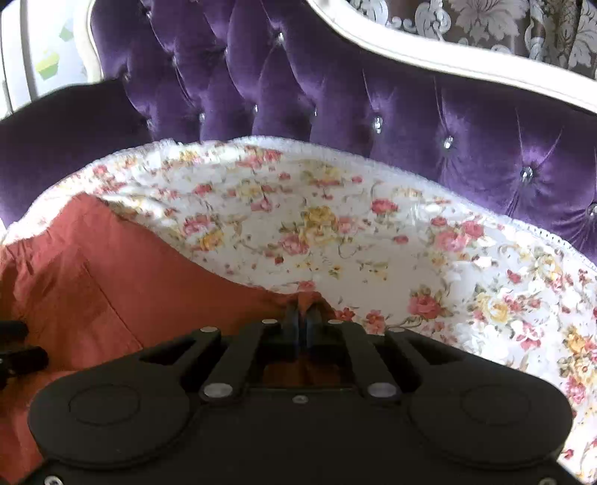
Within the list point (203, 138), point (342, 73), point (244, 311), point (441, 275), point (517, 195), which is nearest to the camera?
point (244, 311)

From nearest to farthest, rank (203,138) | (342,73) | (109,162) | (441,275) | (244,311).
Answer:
(244,311) → (441,275) → (342,73) → (109,162) → (203,138)

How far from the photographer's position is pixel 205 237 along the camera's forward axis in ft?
0.737

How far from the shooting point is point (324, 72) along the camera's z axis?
1.044 feet

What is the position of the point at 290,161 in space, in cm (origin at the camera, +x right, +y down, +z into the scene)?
(-1.5, -9.9, 32.1)

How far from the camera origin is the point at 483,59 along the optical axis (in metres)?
0.214

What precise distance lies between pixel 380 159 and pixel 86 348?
1.167 feet

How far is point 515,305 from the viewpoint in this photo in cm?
15.7

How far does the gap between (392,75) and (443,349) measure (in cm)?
32.3

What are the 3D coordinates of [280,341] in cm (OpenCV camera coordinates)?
(-0.8, 3.3, 9.2)

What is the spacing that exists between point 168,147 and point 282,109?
190mm

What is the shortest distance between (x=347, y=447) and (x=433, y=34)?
0.467 metres

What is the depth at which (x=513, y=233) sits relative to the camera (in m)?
0.213

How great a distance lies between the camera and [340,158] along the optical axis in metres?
0.322

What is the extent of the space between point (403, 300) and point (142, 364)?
0.154m

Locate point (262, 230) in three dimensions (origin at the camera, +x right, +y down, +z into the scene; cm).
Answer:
(-3.4, -1.2, 23.0)

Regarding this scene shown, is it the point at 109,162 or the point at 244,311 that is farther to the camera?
the point at 109,162

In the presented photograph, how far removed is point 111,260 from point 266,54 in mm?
346

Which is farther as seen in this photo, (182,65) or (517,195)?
(182,65)

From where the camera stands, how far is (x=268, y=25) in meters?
0.314

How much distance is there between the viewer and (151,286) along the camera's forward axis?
158 millimetres

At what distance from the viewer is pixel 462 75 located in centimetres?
23.4

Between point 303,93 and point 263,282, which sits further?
point 303,93
